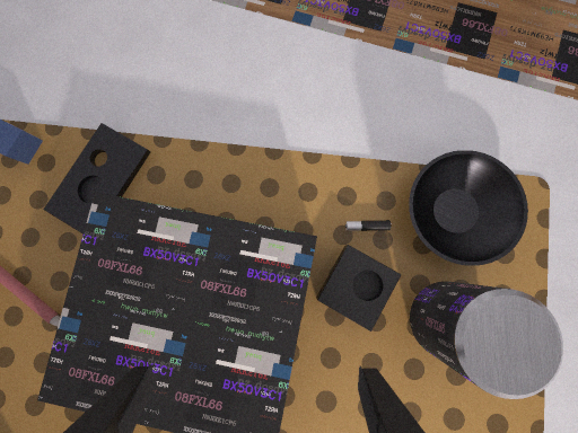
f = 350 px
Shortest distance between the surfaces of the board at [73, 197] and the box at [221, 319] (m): 0.008 m
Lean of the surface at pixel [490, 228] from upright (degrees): 53 degrees
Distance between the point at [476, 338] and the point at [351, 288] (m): 0.114 m
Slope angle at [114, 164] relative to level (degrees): 0 degrees
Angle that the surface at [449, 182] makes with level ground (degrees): 35 degrees
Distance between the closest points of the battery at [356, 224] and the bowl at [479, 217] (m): 0.023 m
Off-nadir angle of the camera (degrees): 8 degrees
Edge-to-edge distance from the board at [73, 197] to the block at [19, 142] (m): 0.050 m
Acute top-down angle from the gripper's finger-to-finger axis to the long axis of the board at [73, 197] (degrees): 60 degrees
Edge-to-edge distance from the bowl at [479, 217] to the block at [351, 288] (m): 0.035 m
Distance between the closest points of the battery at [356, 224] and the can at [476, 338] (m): 0.066 m
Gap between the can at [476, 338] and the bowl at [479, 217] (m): 0.016 m
